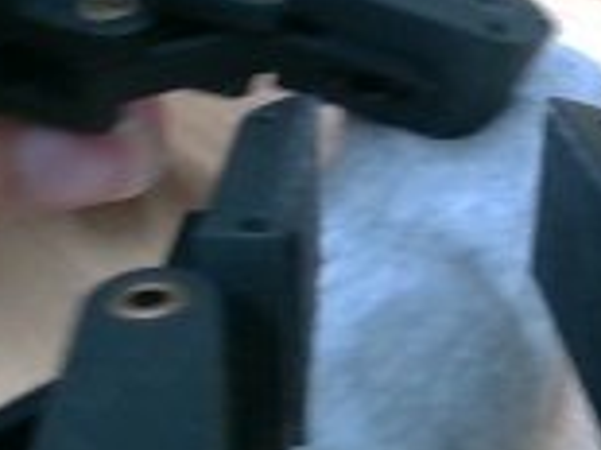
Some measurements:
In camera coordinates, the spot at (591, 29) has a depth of 0.173 meters.
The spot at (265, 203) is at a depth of 0.077 meters.
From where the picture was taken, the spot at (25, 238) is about 0.181 meters away.
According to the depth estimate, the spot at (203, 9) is 0.111 meters from the camera.
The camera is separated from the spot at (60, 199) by 0.128 meters.
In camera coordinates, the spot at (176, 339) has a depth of 0.066 meters.
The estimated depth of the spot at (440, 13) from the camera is 0.121 meters.
